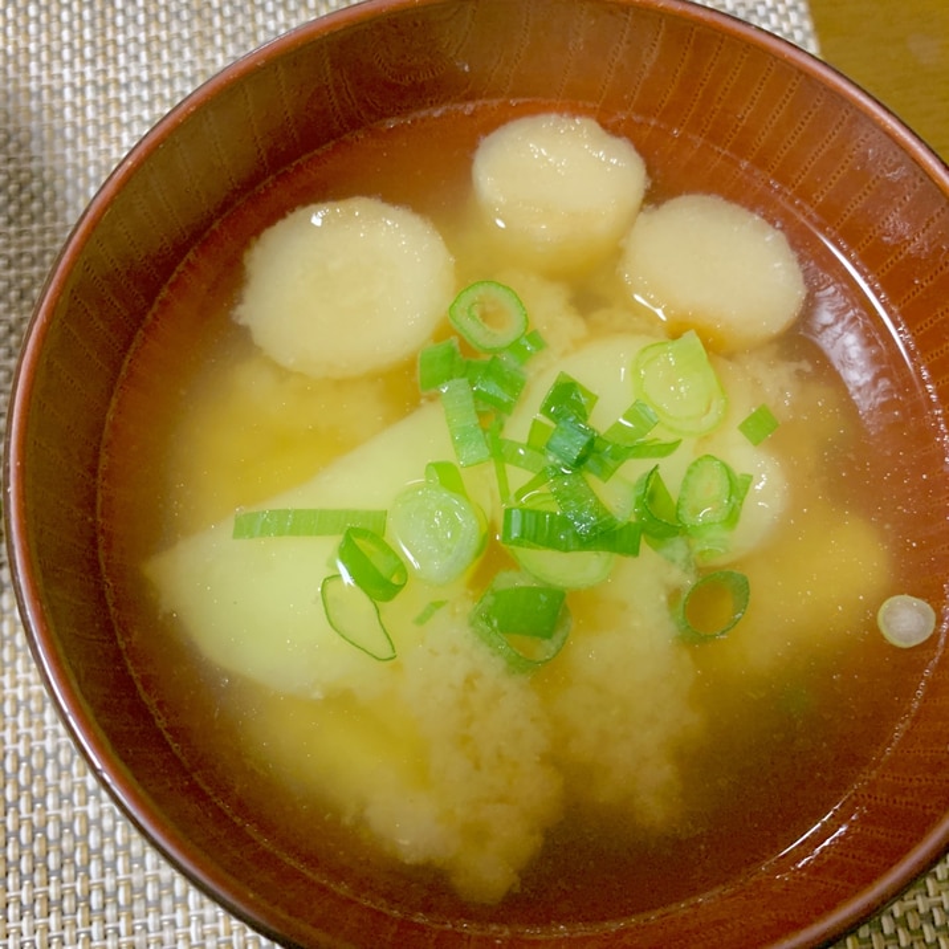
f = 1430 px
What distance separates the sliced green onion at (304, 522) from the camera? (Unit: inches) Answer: About 6.5 inches
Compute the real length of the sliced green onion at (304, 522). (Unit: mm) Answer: About 17 millimeters
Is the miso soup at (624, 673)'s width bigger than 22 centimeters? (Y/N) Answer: N
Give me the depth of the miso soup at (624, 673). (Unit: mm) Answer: About 165 millimeters
